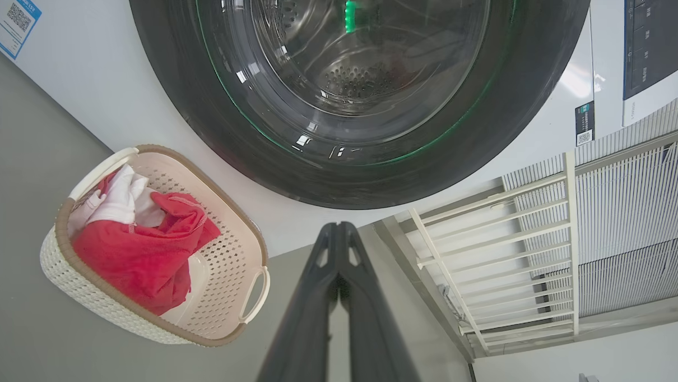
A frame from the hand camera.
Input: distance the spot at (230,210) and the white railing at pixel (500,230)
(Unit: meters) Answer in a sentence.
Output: The spot at (230,210) and the white railing at pixel (500,230) sit about 1.418 metres from each other.
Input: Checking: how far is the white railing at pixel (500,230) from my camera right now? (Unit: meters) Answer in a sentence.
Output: The camera sees the white railing at pixel (500,230) at a depth of 1.435 metres.
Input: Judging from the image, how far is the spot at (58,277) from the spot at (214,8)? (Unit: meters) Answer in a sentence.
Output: The spot at (214,8) lies at a distance from the spot at (58,277) of about 0.392 metres.
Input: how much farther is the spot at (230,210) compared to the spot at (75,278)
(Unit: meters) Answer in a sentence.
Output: The depth gap between the spot at (75,278) and the farther spot at (230,210) is 0.218 metres.
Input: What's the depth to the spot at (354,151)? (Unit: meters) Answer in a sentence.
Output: The range from the camera to the spot at (354,151) is 0.447 metres.
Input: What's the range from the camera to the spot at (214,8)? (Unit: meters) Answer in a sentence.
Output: Relative to the camera, the spot at (214,8) sits at a depth of 0.352 metres.
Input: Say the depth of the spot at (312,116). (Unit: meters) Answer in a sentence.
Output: In camera coordinates, the spot at (312,116) has a depth of 0.444 metres.
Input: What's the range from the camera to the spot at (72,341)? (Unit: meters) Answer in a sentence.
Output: Along the camera's viewing axis, the spot at (72,341) is 0.339 metres out.
